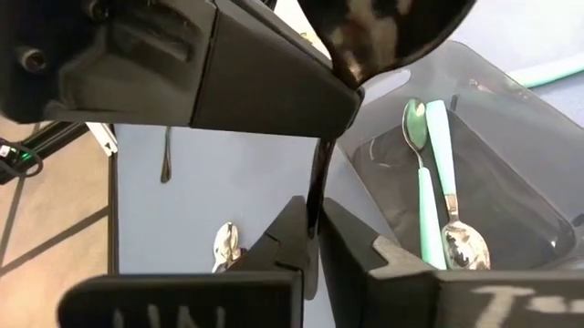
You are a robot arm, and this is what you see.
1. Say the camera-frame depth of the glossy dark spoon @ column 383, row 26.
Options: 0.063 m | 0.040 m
0.063 m
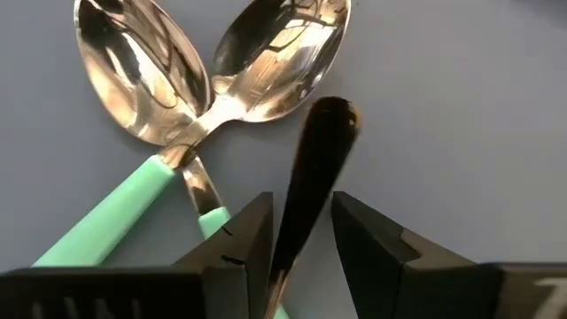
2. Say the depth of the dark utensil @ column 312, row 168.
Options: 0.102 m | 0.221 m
0.102 m
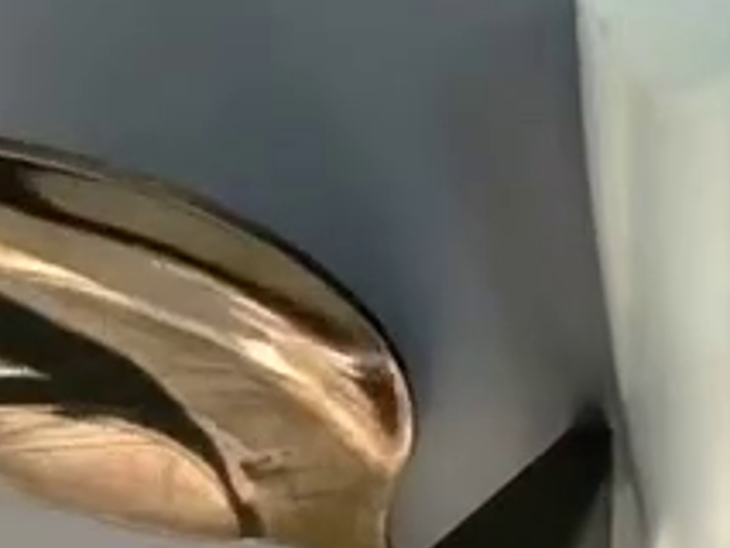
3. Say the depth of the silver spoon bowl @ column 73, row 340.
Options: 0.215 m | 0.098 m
0.098 m
